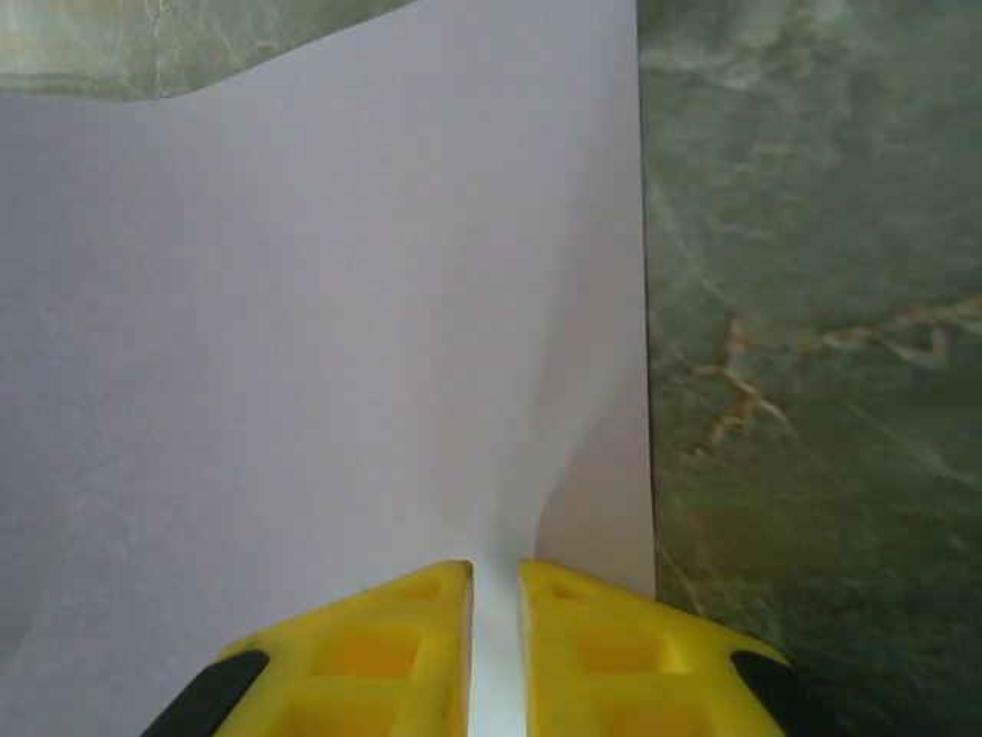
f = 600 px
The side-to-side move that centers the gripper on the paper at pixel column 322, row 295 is 1 inch left.
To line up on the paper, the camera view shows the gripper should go up.
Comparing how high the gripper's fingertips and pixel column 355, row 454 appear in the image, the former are lower.
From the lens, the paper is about 4 inches away.
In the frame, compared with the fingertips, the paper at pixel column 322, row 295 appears higher.
